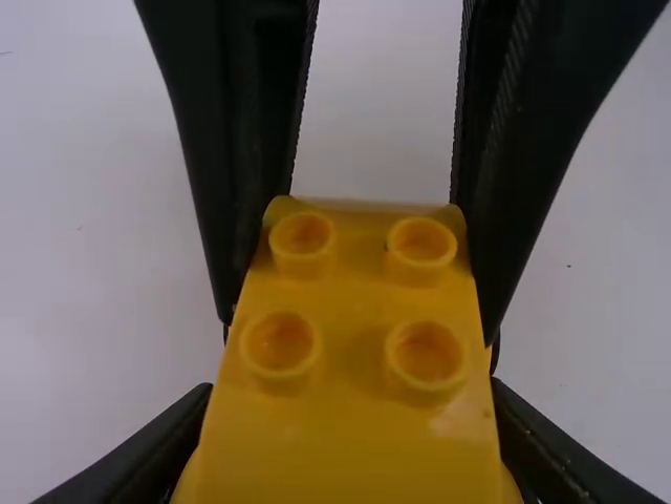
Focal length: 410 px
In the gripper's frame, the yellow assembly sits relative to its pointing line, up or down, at 4 cm up.
